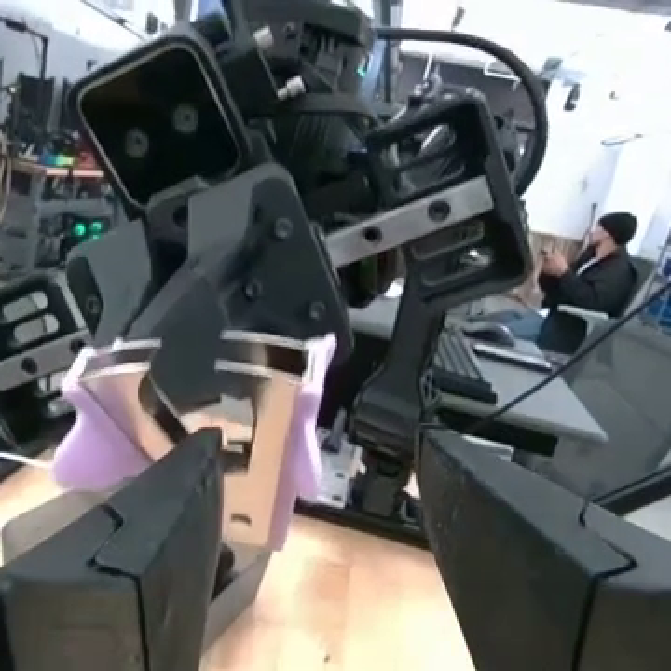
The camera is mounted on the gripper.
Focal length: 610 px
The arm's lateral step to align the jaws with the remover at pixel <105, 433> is 1.5 inches left.
